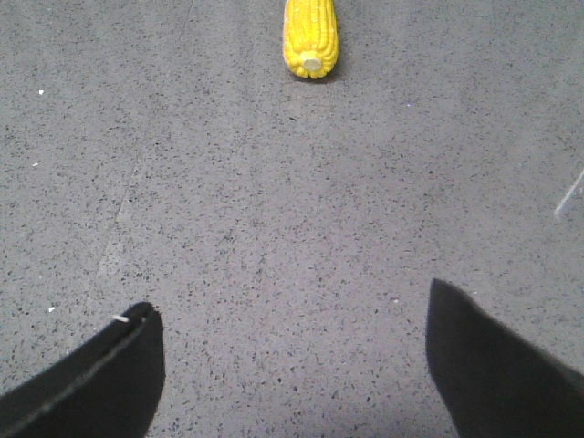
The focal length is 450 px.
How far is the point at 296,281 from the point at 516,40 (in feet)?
1.200

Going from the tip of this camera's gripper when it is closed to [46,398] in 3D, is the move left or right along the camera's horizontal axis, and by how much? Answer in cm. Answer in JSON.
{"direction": "left", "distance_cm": 4.2}

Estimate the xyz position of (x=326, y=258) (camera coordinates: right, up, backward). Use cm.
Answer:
(2.6, -3.5, -31.2)

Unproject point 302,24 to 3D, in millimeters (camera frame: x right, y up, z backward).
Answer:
(12, 167, -410)

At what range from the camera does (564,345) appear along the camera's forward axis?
0.276 m

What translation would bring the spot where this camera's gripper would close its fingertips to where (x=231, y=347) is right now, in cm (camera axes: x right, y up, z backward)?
(-3.8, -5.3, -15.8)

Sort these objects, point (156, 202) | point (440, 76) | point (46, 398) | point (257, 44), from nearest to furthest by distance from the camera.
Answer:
point (46, 398)
point (156, 202)
point (440, 76)
point (257, 44)

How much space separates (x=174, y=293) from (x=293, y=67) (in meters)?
0.233

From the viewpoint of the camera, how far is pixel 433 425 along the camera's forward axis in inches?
9.81

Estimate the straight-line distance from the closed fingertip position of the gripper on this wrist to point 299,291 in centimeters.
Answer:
18.2

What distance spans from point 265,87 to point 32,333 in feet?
0.905

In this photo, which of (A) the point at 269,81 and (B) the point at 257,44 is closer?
(A) the point at 269,81

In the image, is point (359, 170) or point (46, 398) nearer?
point (46, 398)

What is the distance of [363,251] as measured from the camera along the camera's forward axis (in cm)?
31.6

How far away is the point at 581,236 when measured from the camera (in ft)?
1.064

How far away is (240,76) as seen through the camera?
434mm

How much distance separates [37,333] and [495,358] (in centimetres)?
27.9

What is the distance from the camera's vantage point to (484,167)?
1.197 feet

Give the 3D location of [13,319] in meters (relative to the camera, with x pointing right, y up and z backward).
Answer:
(-0.173, -0.070, -0.284)

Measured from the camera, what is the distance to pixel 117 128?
15.26 inches

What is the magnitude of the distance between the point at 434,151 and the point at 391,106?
64 mm

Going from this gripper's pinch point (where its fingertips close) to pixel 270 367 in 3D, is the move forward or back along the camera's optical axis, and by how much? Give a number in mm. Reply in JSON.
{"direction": "forward", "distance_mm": 151}

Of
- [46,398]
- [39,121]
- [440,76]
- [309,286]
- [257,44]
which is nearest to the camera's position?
[46,398]

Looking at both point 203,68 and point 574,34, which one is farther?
point 574,34

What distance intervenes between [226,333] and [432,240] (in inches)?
6.18

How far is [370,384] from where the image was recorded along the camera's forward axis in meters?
0.262

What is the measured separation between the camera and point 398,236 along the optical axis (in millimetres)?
323
